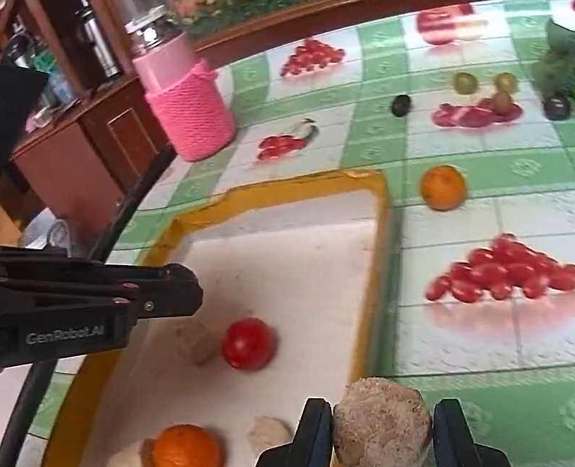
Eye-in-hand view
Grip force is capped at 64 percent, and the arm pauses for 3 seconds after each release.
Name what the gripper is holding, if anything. A round, rough tan object
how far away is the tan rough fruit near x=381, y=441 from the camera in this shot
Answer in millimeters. Around 102 mm
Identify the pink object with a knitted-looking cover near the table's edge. A bottle
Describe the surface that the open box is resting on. A table with a green and white checked, fruit-print cover
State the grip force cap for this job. The grip force is capped at 64 percent.
